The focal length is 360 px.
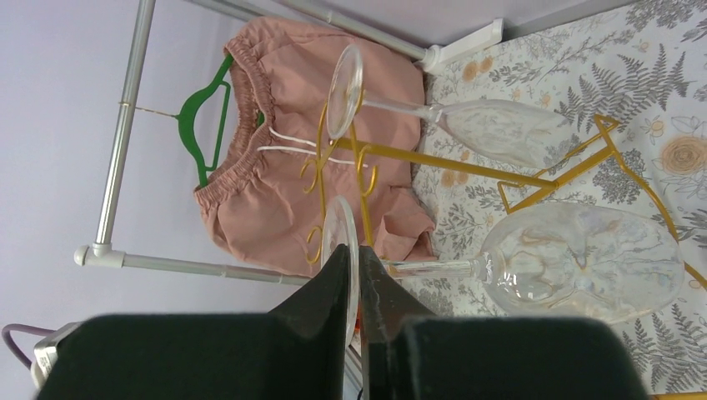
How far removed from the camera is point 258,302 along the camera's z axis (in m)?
0.861

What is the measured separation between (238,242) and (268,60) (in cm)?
31.1

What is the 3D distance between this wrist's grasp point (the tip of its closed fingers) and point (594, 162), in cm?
36.4

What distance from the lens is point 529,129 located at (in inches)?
12.88

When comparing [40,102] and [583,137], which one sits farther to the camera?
[40,102]

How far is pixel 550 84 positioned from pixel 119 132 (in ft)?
2.088

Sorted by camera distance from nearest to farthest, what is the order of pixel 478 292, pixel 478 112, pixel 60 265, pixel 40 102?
1. pixel 478 112
2. pixel 478 292
3. pixel 40 102
4. pixel 60 265

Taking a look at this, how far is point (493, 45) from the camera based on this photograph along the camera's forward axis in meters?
0.623

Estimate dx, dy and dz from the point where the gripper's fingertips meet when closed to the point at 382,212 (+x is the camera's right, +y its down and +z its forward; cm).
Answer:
(5.1, -0.3, 57.4)

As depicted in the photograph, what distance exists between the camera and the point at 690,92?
362 mm

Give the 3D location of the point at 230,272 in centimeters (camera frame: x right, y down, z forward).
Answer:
(-22.1, 12.0, 63.0)

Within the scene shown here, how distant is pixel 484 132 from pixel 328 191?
41.1 centimetres

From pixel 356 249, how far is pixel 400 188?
635 millimetres

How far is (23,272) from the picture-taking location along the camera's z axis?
0.678 meters

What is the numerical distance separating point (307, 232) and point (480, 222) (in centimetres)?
30.0

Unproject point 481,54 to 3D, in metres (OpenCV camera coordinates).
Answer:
(0.225, -0.271, 0.649)

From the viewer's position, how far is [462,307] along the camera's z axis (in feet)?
1.958

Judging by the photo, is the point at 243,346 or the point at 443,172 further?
the point at 443,172

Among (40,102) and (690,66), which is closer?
(690,66)

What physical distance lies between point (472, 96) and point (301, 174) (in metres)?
0.342

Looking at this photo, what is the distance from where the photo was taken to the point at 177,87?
2.375ft

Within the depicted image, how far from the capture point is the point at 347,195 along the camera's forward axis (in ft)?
2.265

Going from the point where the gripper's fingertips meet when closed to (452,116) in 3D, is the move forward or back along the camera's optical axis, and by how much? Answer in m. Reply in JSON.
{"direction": "forward", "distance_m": 0.153}

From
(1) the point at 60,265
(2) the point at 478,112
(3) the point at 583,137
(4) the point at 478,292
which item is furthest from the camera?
(1) the point at 60,265

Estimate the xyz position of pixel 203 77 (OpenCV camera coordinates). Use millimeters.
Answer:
(-316, -263, 740)

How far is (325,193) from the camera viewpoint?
68.4 cm

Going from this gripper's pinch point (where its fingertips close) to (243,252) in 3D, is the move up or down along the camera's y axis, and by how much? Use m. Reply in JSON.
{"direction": "down", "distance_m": 0.063}
